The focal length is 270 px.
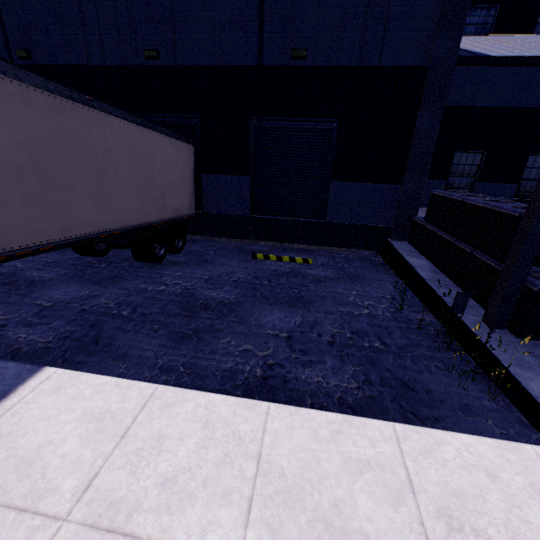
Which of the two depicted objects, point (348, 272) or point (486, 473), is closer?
point (486, 473)

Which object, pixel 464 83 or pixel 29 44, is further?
pixel 464 83

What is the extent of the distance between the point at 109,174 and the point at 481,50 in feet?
39.6

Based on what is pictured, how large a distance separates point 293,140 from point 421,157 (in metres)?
4.39

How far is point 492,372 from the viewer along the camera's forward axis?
3787mm

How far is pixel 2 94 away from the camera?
3889 mm

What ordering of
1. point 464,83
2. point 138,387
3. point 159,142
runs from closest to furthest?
point 138,387 → point 159,142 → point 464,83

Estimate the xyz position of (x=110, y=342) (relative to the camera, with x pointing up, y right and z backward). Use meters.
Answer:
(-1.22, -2.70, -4.56)

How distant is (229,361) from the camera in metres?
4.25

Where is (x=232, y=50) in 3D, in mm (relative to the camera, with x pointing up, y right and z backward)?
(7244, -1237, -8898)

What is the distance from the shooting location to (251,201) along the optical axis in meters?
10.7

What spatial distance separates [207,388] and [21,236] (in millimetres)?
3853

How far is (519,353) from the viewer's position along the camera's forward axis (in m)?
4.22

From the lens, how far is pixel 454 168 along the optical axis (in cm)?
1448

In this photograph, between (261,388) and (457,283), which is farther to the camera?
(457,283)

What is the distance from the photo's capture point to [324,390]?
3773mm

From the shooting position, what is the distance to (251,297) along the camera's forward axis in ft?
21.6

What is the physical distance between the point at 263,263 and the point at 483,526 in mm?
7810

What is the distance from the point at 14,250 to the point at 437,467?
612 centimetres

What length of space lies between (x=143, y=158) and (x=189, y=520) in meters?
7.67

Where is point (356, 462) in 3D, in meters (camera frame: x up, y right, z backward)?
(-1.67, 0.75, -2.33)

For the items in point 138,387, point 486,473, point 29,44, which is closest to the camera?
point 486,473

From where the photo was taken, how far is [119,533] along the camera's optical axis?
72.0 inches
